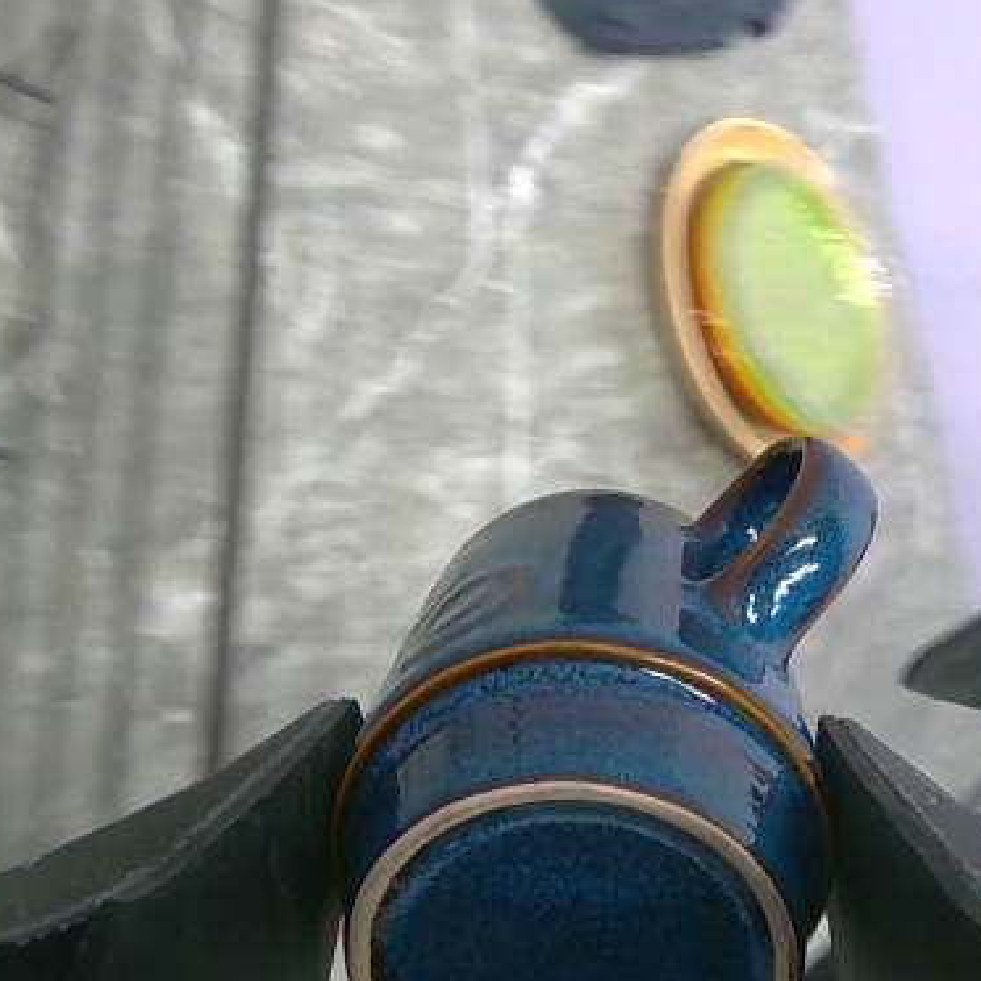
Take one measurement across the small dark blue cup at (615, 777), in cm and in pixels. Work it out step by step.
Real size ~ 5.5 cm
Edge pixels: (358, 745), (822, 803)
Size in the image = sqrt((822 - 358)**2 + (803 - 745)**2) = 468 px
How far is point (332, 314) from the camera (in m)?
0.390
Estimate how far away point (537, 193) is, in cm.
47.4
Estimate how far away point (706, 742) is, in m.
0.113
